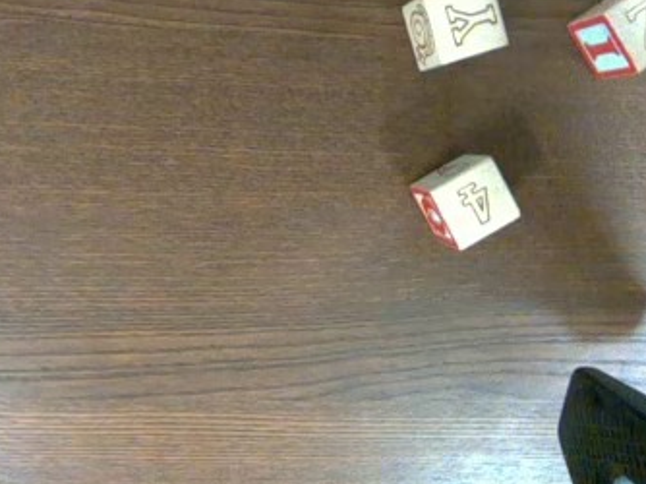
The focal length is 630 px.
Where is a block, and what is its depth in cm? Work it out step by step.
Pixel: (465, 200)
Opposite edges: (445, 164), (485, 237)
Apparent size = √((485 - 445)² + (237 - 164)²) = 83 px
Actual size ≈ 3.5 cm
Depth = focal length × actual size / apparent size = 630 × 3.5 / 83 = 26.6 cm
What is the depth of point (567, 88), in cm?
29.4
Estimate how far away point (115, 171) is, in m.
0.283
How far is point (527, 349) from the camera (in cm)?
30.2
